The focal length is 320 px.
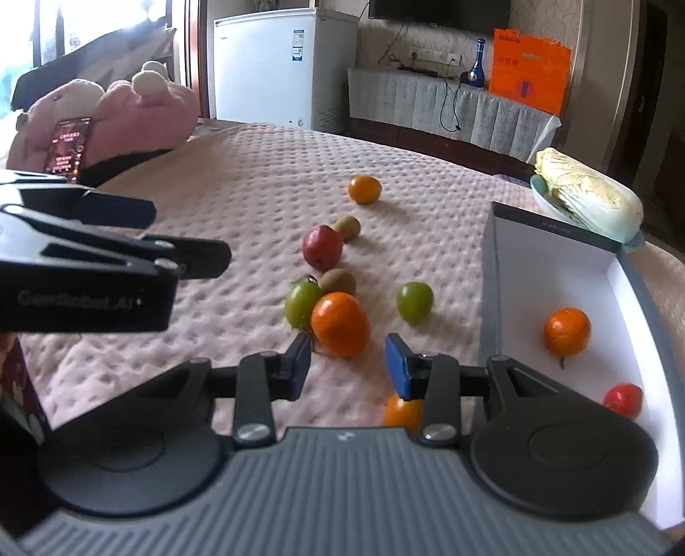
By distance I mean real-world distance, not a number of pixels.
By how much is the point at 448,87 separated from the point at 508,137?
410 mm

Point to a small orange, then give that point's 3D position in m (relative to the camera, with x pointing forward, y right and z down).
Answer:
(400, 412), at (0.146, 0.027, 0.075)

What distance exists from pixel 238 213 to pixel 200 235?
5.3 centimetres

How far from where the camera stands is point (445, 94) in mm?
1459

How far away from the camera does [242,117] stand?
1.885 m

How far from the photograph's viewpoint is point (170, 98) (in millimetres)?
412

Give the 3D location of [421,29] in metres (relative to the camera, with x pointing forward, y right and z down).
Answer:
(1.621, 0.484, -1.529)

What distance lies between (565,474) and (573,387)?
0.191 metres

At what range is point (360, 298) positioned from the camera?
24.1 centimetres

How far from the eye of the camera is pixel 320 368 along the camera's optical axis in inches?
7.47

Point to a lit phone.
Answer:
[68, 145]

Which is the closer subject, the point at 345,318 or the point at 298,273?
the point at 345,318

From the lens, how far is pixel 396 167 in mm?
453

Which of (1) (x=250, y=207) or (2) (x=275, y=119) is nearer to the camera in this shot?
(1) (x=250, y=207)

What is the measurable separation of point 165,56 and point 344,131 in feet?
4.311

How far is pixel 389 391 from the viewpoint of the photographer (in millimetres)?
179

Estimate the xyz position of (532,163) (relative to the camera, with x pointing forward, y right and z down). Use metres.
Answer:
(1.413, 0.975, -0.531)

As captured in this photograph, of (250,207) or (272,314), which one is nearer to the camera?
(272,314)

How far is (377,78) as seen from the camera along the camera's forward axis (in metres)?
1.589
